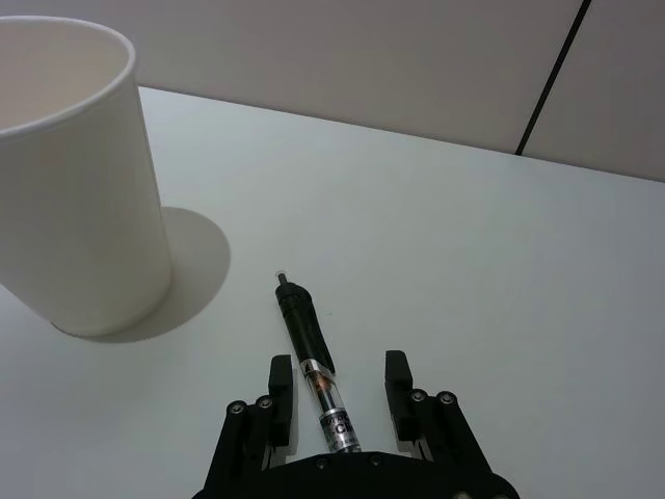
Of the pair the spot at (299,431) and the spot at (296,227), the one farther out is the spot at (296,227).
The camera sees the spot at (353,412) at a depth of 7 inches.
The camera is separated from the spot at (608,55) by 10 inches.
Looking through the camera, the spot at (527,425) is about 7 inches away.
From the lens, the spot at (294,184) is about 11 inches away.
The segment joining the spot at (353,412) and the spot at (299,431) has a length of 1 inch.
